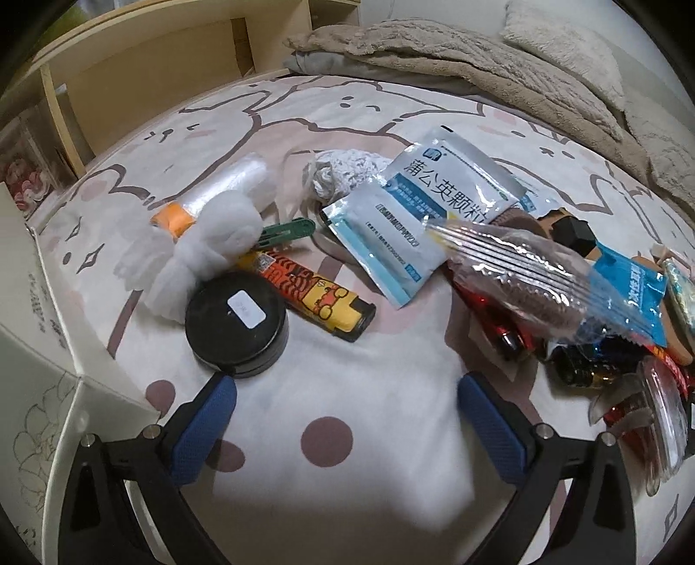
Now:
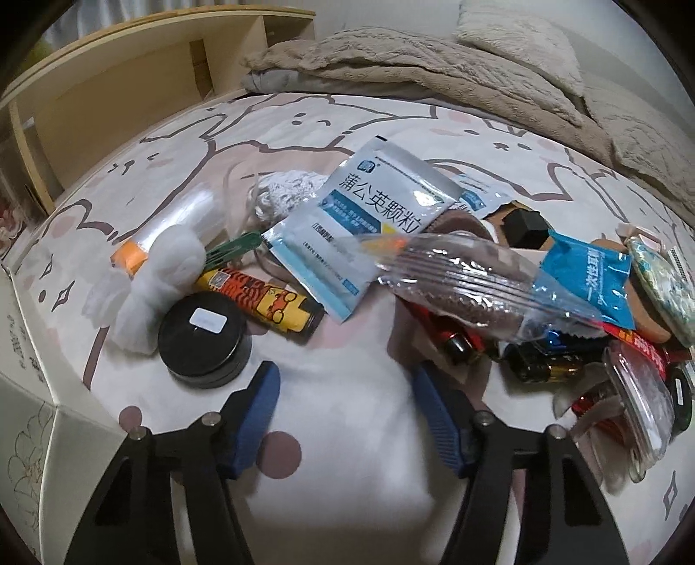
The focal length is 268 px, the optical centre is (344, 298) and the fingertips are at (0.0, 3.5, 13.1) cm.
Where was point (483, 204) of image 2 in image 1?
[534, 207]
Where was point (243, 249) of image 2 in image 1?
[293, 235]
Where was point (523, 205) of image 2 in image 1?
[570, 213]
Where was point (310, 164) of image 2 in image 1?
[364, 147]
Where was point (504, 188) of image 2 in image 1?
[552, 194]
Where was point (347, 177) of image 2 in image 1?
[412, 162]
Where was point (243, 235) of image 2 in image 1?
[294, 220]
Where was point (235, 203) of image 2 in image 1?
[287, 177]
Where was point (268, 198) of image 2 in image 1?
[329, 174]
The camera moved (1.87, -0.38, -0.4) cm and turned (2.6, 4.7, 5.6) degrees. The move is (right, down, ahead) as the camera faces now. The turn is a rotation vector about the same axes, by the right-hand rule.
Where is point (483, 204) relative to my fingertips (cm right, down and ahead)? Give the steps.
Match in image 1: (534, 207)
Lens distortion: too large to triangulate
Estimated depth ≈ 18.3 cm
Right of the camera ≈ 11.1 cm
Down from the camera ≈ -7.5 cm
From the fingertips = (right, down, depth) - fingertips = (11.1, -7.5, 18.3) - (0.0, 3.5, 13.1) = (11.1, -11.0, 5.2) cm
Would closing now pinch that exact spot? no
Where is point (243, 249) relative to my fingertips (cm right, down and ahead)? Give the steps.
Match in image 1: (293, 235)
Lens distortion: too large to triangulate
Estimated depth ≈ 14.6 cm
Right of the camera ≈ -5.9 cm
Down from the camera ≈ -2.8 cm
From the fingertips = (right, down, depth) - fingertips = (-5.9, -2.8, 14.6) - (0.0, 3.5, 13.1) = (-5.9, -6.3, 1.5) cm
Would closing now pinch that exact spot? no
